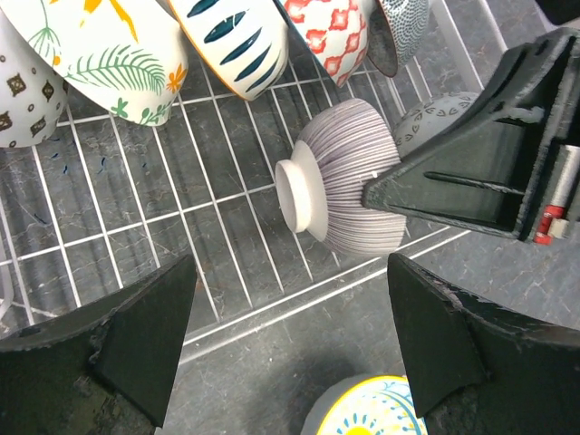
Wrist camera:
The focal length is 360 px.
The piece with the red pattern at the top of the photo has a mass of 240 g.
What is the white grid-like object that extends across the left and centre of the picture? It is a wire rack.
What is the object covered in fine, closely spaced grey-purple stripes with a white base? It is a bowl lying on its side.
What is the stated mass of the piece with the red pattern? The stated mass of the piece with the red pattern is 240 g.
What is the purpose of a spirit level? A spirit level is used to check whether a surface is horizontal or vertical.
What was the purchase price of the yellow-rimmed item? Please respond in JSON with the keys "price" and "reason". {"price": null, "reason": "The purchase price cannot be determined from the photo."}
